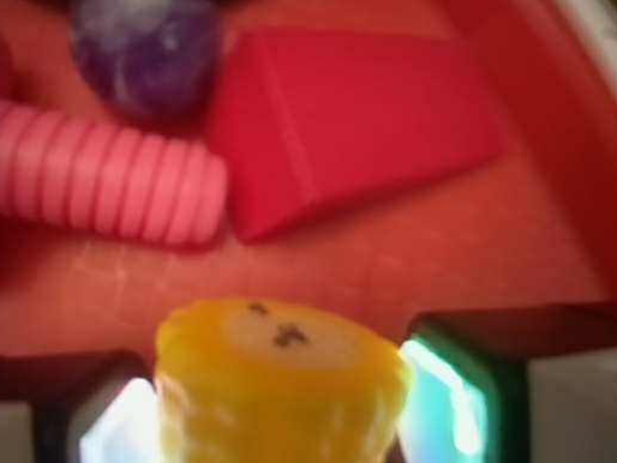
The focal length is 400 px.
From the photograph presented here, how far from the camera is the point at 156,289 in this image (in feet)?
0.249

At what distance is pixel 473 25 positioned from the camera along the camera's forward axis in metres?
0.092

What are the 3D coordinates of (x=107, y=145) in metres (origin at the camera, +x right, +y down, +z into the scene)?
(-0.032, -0.014, 0.061)

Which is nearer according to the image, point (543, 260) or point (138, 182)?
point (138, 182)

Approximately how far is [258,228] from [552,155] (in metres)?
0.071

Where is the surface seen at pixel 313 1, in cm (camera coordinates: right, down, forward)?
(0.1, -5.4, 9.1)

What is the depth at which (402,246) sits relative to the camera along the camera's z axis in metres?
0.088

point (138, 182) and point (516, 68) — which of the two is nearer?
point (138, 182)

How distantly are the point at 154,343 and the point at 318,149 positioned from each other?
0.159 feet

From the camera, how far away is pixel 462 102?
0.086m

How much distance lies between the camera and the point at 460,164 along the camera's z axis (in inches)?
3.17

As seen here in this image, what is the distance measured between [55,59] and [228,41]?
0.121 feet

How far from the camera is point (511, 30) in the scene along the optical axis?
8.7cm

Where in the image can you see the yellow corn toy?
(279, 415)

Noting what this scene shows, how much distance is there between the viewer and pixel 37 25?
3.04 inches

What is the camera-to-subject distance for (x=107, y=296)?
0.074m

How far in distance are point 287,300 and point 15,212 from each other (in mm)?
52
